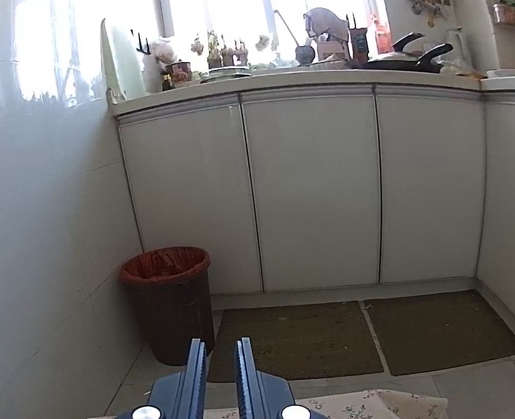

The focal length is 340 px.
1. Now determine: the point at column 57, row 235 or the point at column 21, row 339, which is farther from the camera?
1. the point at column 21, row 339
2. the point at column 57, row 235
2.
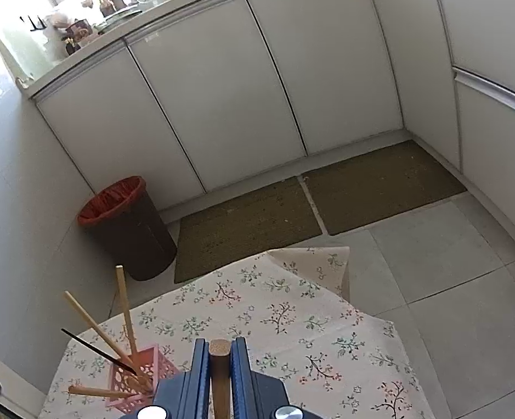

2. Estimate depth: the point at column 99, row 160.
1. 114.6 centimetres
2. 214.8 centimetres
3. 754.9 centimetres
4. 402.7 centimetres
1.
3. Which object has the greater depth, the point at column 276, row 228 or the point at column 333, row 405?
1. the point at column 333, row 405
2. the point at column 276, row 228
2.
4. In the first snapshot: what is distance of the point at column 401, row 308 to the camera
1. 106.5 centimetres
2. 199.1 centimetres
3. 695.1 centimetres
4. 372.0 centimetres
1.
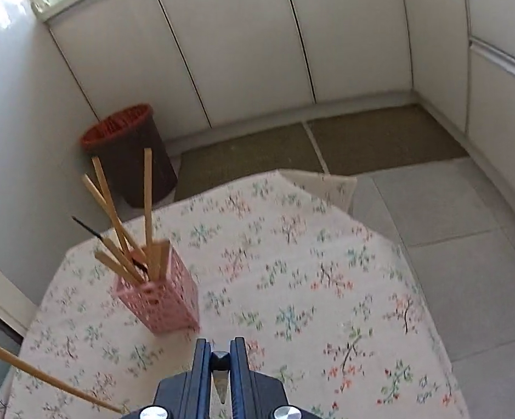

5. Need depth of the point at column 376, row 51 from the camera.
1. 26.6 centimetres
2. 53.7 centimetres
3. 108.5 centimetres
3.
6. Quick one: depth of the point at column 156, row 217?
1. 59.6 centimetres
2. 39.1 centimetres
1.
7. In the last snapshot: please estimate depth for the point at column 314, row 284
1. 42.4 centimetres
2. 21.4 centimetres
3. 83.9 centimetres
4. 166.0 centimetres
1.
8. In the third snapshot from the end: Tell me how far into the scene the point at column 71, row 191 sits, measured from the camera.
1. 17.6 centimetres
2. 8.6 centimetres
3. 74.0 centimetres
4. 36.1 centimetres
3.
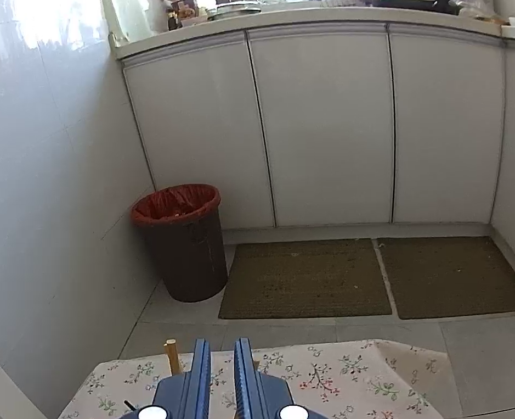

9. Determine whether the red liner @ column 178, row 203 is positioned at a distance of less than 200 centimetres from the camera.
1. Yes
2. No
1.
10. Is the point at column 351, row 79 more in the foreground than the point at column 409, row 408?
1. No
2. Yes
1.
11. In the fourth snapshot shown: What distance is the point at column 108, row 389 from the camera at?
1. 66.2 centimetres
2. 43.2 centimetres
2.
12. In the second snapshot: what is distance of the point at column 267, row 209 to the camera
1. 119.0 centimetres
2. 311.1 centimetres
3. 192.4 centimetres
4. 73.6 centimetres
1.
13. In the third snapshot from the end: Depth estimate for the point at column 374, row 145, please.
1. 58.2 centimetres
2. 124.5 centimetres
2.
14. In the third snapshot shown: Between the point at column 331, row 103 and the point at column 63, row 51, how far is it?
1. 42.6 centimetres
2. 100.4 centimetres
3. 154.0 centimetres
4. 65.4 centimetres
2.
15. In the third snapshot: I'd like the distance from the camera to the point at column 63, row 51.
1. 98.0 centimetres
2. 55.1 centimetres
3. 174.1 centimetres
1.
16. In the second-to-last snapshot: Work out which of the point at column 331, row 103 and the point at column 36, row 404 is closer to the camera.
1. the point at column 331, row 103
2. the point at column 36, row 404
2.
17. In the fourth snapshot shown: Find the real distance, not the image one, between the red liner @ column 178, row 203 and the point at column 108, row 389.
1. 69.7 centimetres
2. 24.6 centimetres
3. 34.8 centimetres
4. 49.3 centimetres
1.
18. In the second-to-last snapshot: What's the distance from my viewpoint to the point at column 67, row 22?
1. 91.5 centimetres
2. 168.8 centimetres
1.
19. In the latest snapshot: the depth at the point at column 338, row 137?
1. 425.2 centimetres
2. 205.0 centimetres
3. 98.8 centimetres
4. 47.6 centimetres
3.
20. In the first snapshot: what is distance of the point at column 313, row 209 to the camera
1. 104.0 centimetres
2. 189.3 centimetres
1.
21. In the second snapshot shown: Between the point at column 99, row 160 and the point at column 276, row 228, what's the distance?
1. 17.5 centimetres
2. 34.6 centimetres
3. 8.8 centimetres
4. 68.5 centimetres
4.
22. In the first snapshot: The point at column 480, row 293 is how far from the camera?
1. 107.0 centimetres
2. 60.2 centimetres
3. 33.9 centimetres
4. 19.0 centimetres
1.
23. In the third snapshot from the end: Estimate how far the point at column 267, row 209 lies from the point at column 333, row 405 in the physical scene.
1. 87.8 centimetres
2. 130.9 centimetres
1.
